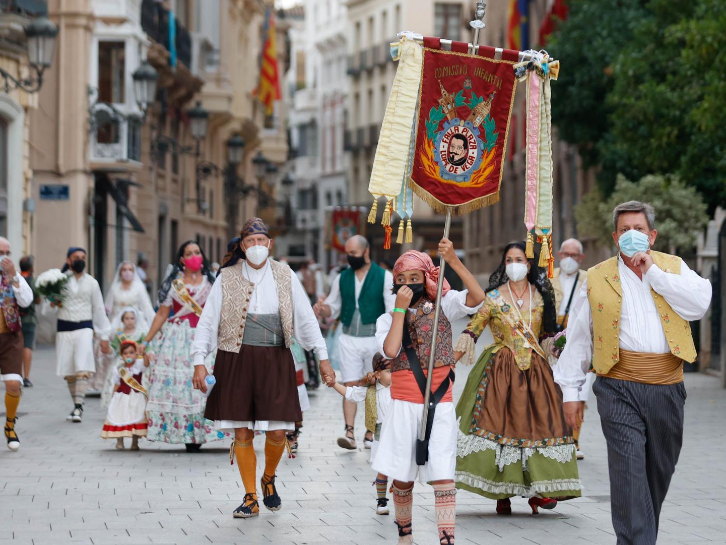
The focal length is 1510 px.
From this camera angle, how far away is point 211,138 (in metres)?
52.1

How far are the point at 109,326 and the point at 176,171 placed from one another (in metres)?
29.3

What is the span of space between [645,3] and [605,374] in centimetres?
2623

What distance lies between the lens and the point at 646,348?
7.57 m

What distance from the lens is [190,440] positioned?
1314 centimetres

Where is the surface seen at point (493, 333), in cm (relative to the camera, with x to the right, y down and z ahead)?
(88, 41, 1017)

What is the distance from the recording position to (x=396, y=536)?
8820mm

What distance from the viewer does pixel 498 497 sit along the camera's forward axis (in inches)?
383

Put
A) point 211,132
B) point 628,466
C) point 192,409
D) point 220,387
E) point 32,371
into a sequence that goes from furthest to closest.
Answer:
point 211,132 > point 32,371 > point 192,409 > point 220,387 > point 628,466

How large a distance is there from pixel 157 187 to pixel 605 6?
1500cm

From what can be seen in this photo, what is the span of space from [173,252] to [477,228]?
24719 millimetres

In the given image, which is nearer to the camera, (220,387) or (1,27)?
(220,387)

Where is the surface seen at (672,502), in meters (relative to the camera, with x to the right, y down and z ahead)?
(2.12, 1.57, 10.25)

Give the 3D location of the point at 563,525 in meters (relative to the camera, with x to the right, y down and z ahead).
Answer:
(1.25, 1.57, 9.34)

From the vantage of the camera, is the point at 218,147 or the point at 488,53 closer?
the point at 488,53

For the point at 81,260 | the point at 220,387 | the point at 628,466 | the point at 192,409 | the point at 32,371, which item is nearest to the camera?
the point at 628,466

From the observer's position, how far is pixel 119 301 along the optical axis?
16.6 meters

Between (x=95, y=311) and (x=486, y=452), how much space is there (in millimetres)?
8086

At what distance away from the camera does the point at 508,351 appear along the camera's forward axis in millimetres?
10031

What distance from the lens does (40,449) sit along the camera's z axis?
13.2 metres

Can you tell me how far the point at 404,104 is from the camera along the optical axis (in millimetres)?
8162

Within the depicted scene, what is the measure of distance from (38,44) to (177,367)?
10.8 meters
